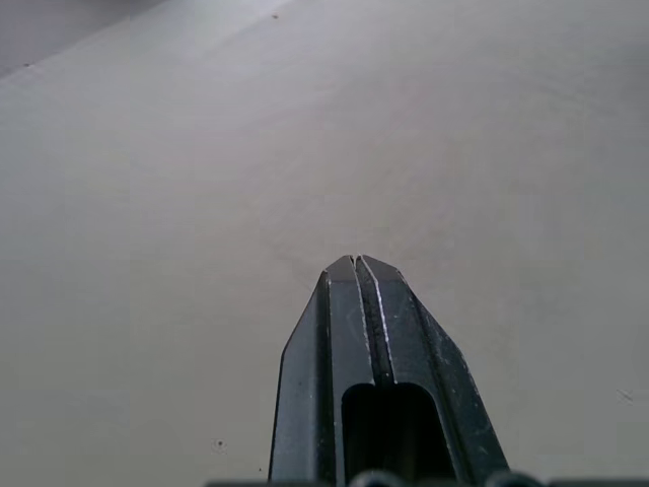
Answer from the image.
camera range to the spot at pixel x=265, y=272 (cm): 11.6
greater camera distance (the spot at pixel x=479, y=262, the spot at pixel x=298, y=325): spot at pixel x=479, y=262
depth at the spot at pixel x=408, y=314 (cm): 7.0
